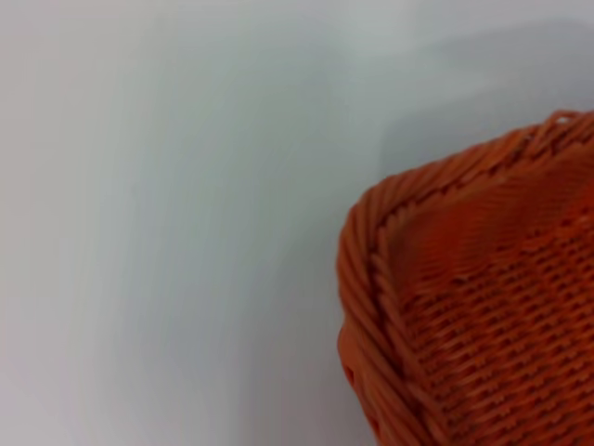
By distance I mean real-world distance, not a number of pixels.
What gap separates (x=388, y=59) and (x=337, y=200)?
9.7cm

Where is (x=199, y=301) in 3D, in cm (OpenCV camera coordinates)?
(-4.0, 3.3, 24.7)

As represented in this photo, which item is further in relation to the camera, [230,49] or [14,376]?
[230,49]

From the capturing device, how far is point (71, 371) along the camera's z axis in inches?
8.84

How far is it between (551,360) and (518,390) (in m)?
0.023

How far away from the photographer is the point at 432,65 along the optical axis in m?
0.331

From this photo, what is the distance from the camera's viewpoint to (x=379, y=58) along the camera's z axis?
32.2cm

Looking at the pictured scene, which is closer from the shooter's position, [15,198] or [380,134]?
[15,198]

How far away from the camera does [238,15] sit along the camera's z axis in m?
0.307

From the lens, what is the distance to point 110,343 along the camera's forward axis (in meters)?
0.232

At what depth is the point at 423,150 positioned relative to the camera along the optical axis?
309mm

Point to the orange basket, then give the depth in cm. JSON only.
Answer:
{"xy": [483, 306], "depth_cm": 25.4}

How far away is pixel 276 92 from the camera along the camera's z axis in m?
0.295

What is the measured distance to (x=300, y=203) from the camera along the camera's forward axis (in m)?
0.276

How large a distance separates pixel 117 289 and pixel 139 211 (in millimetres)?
36

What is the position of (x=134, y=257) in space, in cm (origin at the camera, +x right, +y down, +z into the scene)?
(-6.8, 1.4, 24.5)

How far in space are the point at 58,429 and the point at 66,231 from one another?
0.259ft
